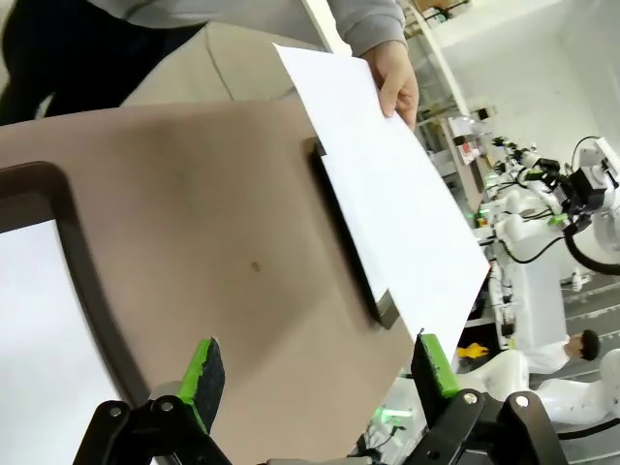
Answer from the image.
Determine whether the held sheet located at (387, 194) is positioned farther from the camera than the point at (480, 95).
(A) Yes
(B) No
=> B
The point at (62, 178): less than 20 centimeters from camera?
(A) Yes
(B) No
=> B
How much more distant than the point at (16, 235) is the point at (519, 274)?
(A) 187.0 centimeters
(B) 99.7 centimeters
=> A
The point at (16, 235) to the point at (349, 285), how far?
(A) 106.5 centimeters
(B) 52.4 centimeters
=> B
is the point at (349, 285) nearer to camera compared to the point at (74, 357)
(A) Yes
(B) No
=> B
